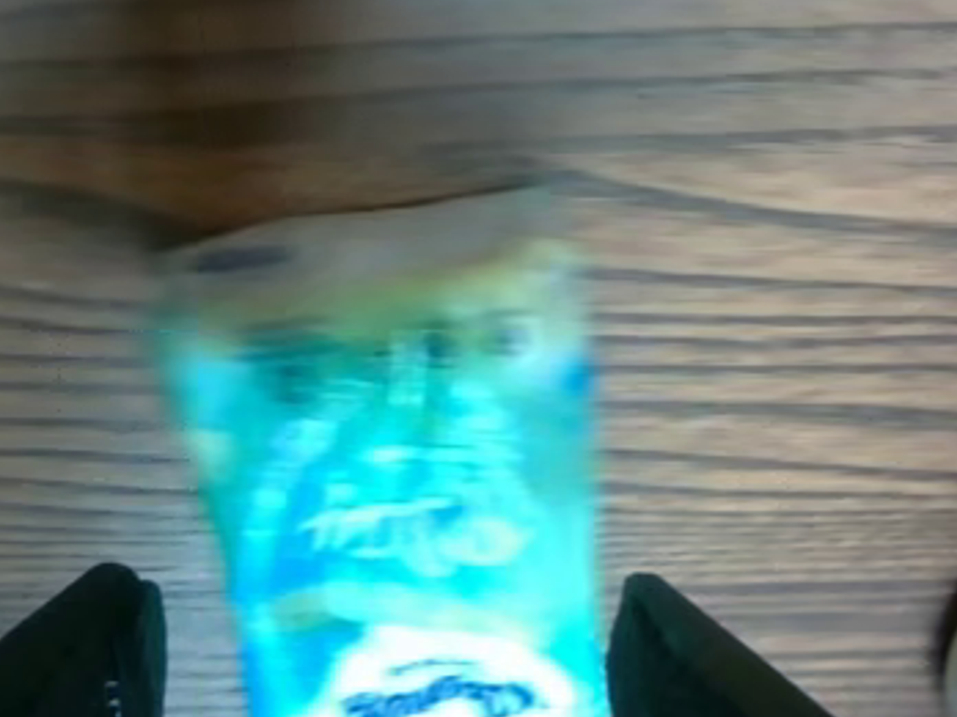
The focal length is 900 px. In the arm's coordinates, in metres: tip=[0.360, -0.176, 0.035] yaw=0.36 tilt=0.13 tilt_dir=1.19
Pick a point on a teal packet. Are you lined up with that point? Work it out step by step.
Teal packet: pixel (369, 333)
Spot straight below the gripper: (359, 533)
Error right in the image ≈ 0.001 m
Error up in the image ≈ 0.025 m
Image right, in the arm's axes = (cos(yaw), sin(yaw)) = (cos(0.36), sin(0.36)) = (0.936, 0.352)
Image up, in the arm's axes = (-sin(yaw), cos(yaw)) = (-0.352, 0.936)
Move = error right × image right + error up × image up = 0.001 × (0.936, 0.352) + 0.025 × (-0.352, 0.936) = (-0.008, 0.024) m
Goal = tip + move = (0.360, -0.176) + (-0.008, 0.024) = (0.352, -0.152) m
Length of the move = √((-0.008)² + 0.024²) = 0.025 m
Lined up (within 0.02 m)? 0.025 ≥ 0.02, so no
